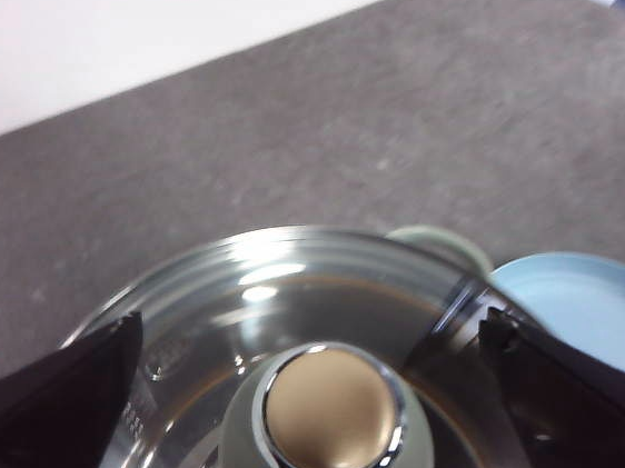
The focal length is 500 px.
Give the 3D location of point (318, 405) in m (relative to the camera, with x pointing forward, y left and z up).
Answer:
(0.158, -0.002, -0.053)

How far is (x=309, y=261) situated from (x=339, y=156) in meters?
0.274

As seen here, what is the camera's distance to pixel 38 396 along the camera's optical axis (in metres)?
0.089

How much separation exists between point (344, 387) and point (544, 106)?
0.539 meters

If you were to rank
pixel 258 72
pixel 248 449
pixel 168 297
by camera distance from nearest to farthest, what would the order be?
1. pixel 248 449
2. pixel 168 297
3. pixel 258 72

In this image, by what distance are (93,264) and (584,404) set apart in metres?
0.410

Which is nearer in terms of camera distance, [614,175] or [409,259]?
[409,259]

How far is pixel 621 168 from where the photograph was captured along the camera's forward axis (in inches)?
20.43

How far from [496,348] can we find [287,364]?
70 mm

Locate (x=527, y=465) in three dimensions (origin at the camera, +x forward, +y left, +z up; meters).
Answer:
(0.234, -0.098, -0.106)

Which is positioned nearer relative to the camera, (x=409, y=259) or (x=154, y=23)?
(x=409, y=259)

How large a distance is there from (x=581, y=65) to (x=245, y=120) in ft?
1.448

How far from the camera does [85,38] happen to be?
0.535 m

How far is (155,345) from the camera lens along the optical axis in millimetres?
244

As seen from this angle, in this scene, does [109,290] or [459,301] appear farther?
[109,290]

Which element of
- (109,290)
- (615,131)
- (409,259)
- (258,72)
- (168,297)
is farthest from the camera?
(258,72)

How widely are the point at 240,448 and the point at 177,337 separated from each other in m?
0.101

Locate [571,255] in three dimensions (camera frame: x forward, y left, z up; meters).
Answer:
(0.419, -0.214, -0.017)

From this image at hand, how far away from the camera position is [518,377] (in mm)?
114

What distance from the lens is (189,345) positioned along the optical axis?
0.253 meters

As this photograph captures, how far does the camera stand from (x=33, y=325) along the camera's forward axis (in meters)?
0.391

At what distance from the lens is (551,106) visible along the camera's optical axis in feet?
1.935

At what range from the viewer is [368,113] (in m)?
0.576
